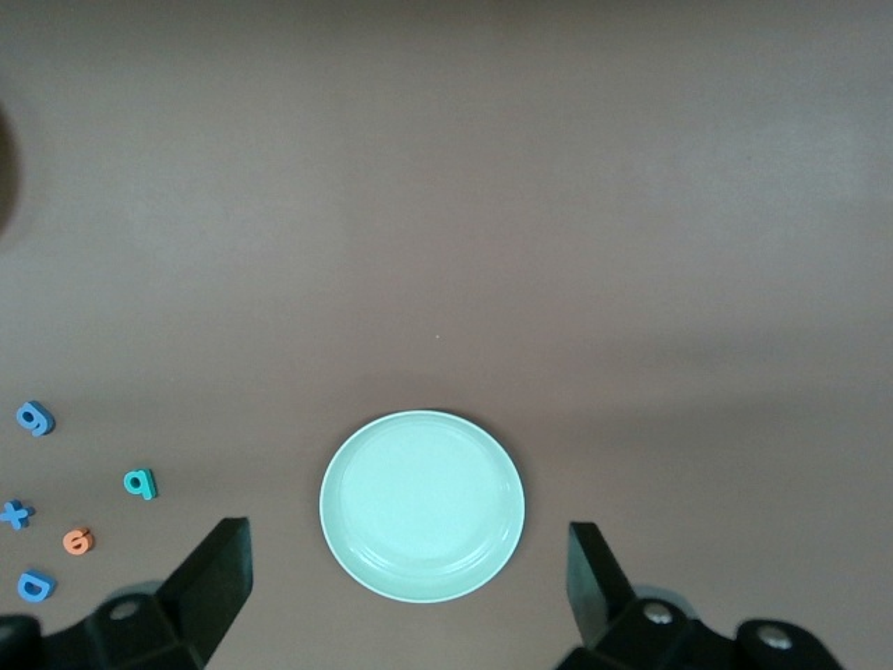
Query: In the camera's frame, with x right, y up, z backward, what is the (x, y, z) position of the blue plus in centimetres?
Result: -44.5, -17.5, -54.7
